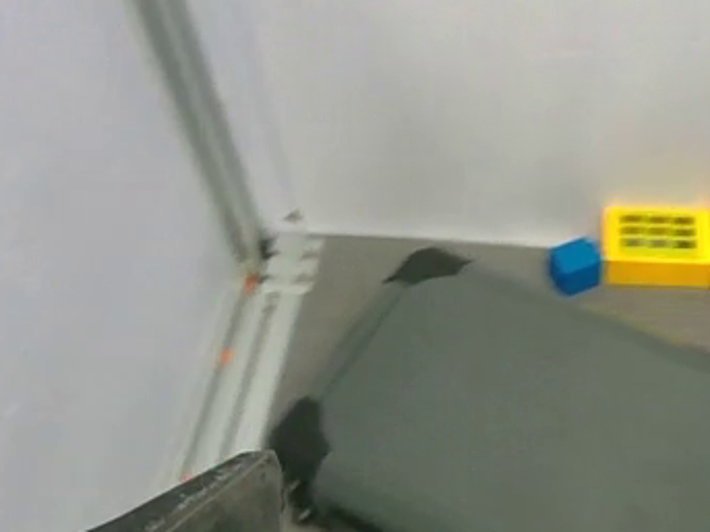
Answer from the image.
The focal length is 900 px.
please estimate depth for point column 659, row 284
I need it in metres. about 0.750 m
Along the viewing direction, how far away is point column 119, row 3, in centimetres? about 68.3 cm
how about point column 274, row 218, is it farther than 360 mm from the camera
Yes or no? yes
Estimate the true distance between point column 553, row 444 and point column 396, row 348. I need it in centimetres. about 13.3 cm
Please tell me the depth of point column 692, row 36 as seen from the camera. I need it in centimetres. about 65.1 cm
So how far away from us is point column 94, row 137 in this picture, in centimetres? about 65.4 cm
